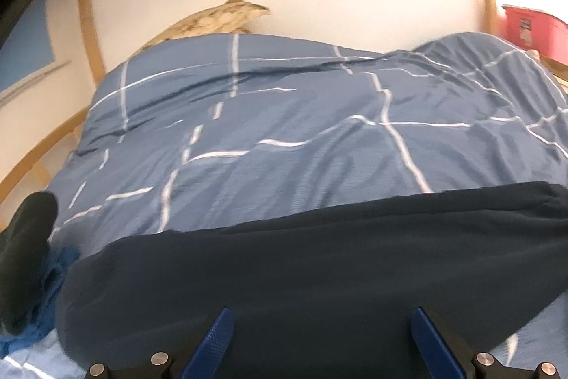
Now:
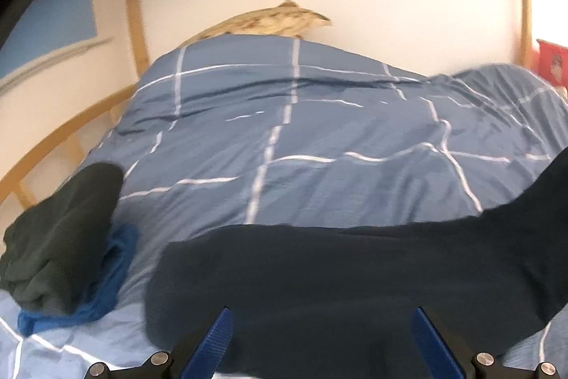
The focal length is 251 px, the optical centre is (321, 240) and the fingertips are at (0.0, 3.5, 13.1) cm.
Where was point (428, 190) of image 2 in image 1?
[351, 169]
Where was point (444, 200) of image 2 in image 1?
[373, 178]
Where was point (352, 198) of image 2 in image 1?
[261, 191]
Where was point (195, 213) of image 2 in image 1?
[117, 228]
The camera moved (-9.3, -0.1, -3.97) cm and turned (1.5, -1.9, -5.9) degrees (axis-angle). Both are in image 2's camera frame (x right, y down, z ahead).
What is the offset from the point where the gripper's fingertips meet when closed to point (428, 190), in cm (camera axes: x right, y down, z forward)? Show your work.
In image 1: (351, 169)
Lens distortion: too large to triangulate
Depth by eye ≈ 31.5 cm
Right of the camera ≈ 14.5 cm
Down from the camera ≈ -6.9 cm
From the fingertips = (right, down, depth) - fingertips = (14.5, -6.9, 31.5) - (0.0, 3.5, 13.1) = (14.5, -10.4, 18.4) cm
Would the fingertips close on that exact spot? no
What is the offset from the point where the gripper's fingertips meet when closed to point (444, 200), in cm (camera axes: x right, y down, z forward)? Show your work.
In image 1: (373, 178)
Lens distortion: too large to triangulate
Depth by eye ≈ 30.4 cm
Right of the camera ≈ 16.5 cm
Down from the camera ≈ -5.4 cm
From the fingertips = (right, down, depth) - fingertips = (16.5, -5.4, 30.4) - (0.0, 3.5, 13.1) = (16.5, -8.9, 17.3) cm
Would the fingertips close on that exact spot? no
